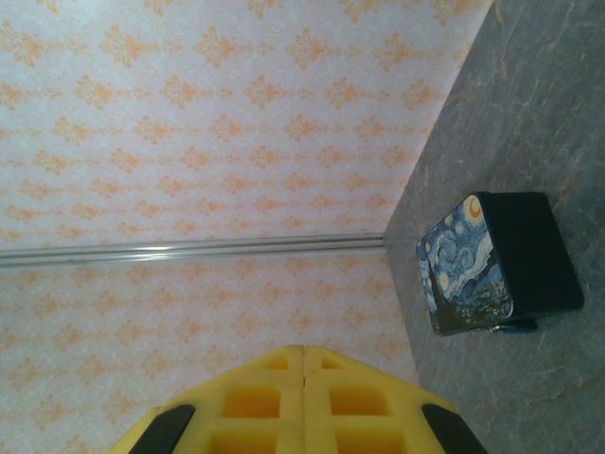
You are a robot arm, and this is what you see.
Input: Give me the depth of the spot at pixel (x=18, y=20). Tell me briefly.
Output: 45.1 cm from the camera.
Input: How far would I have to move to get from the spot at pixel (x=277, y=266) to the spot at pixel (x=440, y=137) in a straight line? Tell me briefly.
Output: The distance is about 48.4 cm.
Input: the depth at the spot at pixel (x=460, y=58)? Tell me briefly.
Output: I'd say 52.4 cm.
Input: In this photo, does the spot at pixel (x=440, y=137) lie less than 100 cm from the point the shot was taken from? (yes/no)
Output: Yes.
Input: Please identify which of the spot at pixel (x=303, y=353) and the spot at pixel (x=481, y=408) is nearest the camera. Tell me briefly.
Output: Should be the spot at pixel (x=303, y=353).
Input: Tell me how far into the scene the spot at pixel (x=194, y=210) sits, measured from the camera. Tell me briefly.
Output: Approximately 79.7 cm.
